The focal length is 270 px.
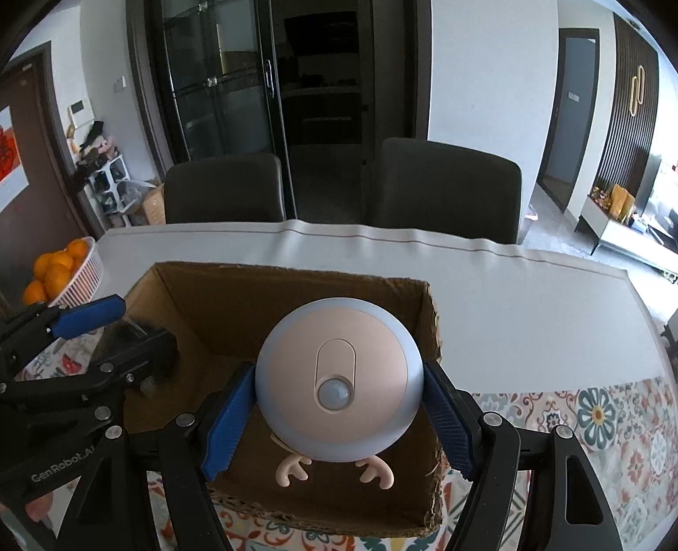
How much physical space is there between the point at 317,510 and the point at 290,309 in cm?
17.1

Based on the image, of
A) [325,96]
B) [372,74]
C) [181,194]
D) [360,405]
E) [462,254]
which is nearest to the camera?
[360,405]

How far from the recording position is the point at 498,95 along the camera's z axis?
0.83m

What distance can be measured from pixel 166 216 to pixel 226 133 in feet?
3.16

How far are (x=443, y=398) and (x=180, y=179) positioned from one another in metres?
0.71

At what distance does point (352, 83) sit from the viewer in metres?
2.45

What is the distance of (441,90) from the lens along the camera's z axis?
2.910 feet

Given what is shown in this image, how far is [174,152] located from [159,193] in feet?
0.93

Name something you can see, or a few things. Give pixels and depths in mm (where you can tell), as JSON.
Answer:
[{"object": "round night light", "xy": [339, 383], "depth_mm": 89}, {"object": "patterned cloth", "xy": [615, 413]}, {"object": "tabletop", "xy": [532, 308], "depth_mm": 332}]

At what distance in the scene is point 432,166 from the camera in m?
0.56

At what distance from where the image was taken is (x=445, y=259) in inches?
16.44

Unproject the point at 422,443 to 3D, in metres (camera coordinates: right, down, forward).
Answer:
(0.046, 0.091, 0.123)

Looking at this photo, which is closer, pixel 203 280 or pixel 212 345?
pixel 203 280

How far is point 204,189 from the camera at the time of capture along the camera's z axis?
0.56m

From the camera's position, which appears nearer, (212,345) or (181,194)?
(212,345)

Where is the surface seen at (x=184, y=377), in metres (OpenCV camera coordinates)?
(-0.166, 0.107, 0.242)

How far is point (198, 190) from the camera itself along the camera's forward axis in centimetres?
56.4

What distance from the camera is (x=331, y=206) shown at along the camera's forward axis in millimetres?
1953
